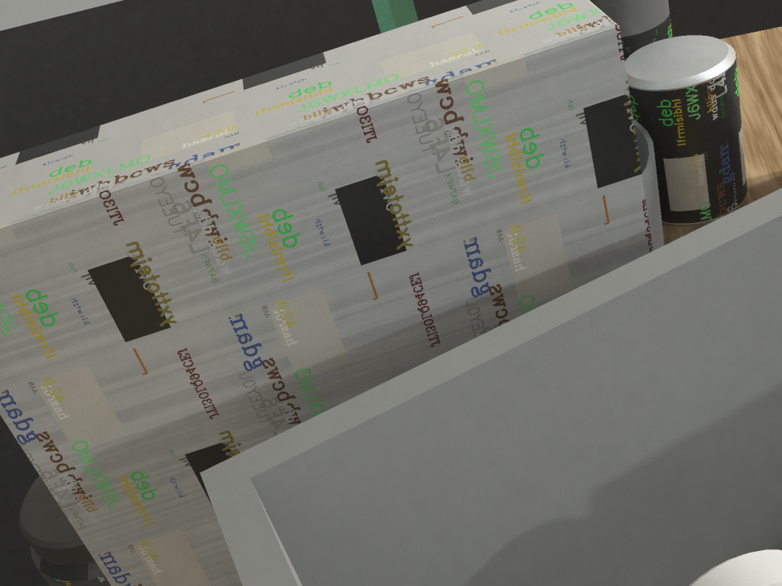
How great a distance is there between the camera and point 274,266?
12.39 inches

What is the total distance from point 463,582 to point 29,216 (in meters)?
0.173

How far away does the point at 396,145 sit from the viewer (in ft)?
0.984

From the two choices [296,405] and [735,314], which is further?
[296,405]

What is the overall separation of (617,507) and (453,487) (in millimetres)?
66

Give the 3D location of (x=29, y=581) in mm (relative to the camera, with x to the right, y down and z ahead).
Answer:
(-672, 537, 1889)

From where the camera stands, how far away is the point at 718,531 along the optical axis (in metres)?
0.360

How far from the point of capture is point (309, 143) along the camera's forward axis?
0.968 feet

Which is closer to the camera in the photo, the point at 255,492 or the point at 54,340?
the point at 255,492

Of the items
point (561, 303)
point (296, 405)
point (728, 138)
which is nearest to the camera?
point (561, 303)

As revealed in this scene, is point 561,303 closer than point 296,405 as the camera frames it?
Yes

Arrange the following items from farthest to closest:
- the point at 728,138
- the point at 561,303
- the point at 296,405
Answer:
1. the point at 728,138
2. the point at 296,405
3. the point at 561,303

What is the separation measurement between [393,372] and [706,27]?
2.989m

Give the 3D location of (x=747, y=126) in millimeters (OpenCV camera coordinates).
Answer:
(274, -128, 782)

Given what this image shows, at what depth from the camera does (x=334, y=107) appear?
0.975 feet

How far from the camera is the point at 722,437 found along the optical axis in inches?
13.29

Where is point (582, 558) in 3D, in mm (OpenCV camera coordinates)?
(63, 88, 338)

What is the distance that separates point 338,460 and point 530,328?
0.066 m

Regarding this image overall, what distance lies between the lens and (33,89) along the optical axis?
4.373 metres

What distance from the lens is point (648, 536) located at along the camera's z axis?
1.134 ft

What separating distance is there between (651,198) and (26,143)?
11.884 ft

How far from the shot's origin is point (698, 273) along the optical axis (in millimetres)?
300

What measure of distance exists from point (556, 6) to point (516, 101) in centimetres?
3.9
